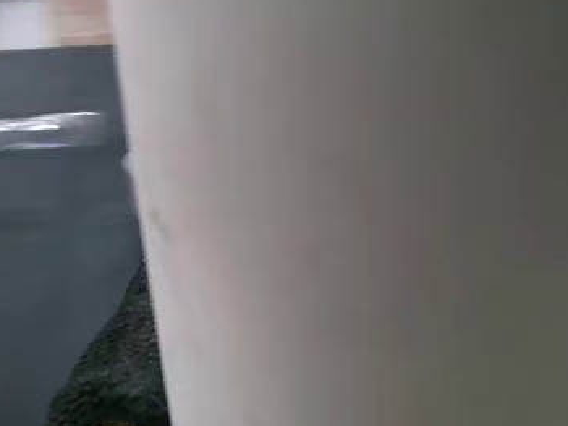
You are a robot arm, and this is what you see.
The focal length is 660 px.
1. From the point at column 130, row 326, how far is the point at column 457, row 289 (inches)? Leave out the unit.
1.5
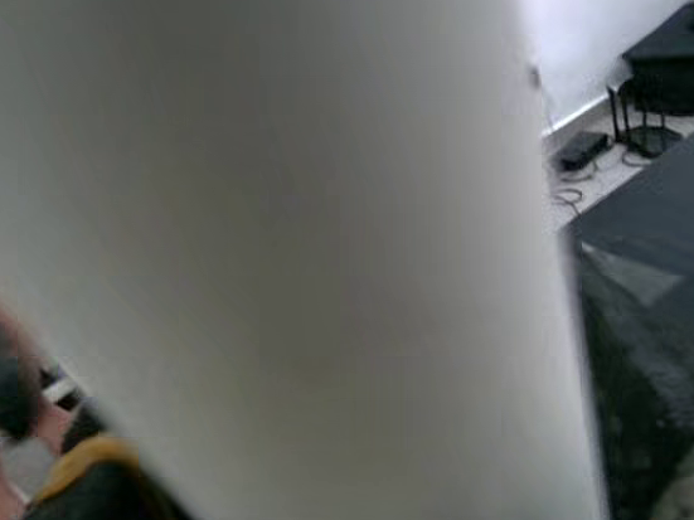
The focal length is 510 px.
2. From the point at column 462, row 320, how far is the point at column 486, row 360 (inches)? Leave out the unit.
0.5
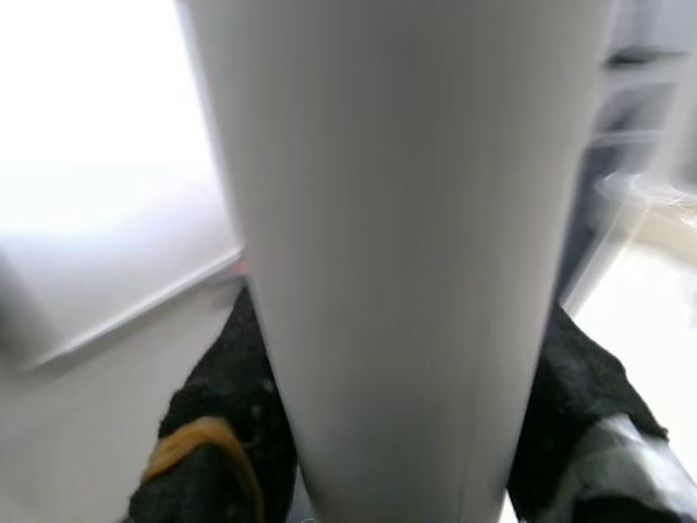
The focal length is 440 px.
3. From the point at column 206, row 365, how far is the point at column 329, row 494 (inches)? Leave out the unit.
1.0
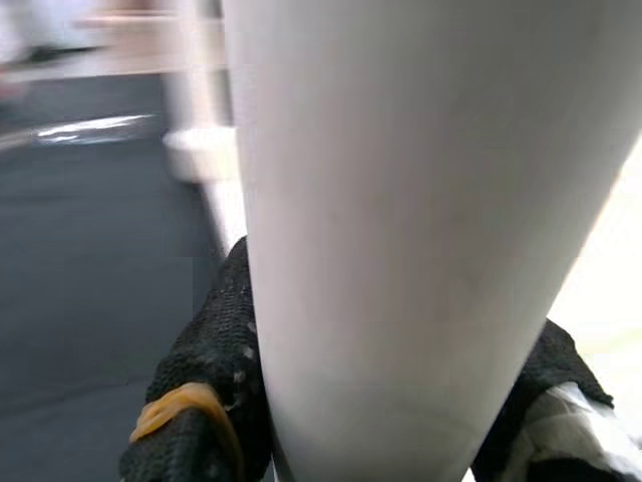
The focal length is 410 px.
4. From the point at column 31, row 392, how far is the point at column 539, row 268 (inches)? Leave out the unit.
9.6
